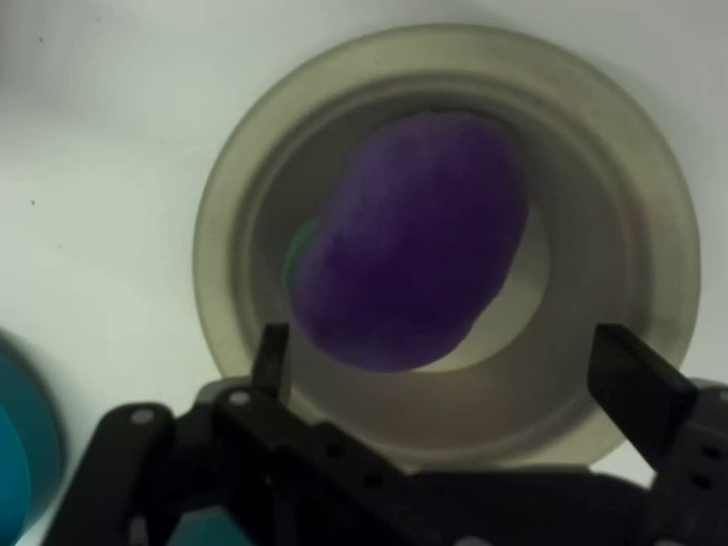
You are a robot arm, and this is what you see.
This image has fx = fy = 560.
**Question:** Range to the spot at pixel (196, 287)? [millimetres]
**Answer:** Close to 186 mm.

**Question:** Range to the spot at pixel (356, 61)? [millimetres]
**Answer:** Close to 167 mm.

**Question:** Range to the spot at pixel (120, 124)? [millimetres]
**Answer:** Close to 215 mm.

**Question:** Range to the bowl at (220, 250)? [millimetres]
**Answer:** Close to 182 mm.

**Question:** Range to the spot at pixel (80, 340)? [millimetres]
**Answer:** Close to 241 mm.

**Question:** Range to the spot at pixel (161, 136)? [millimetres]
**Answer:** Close to 214 mm.

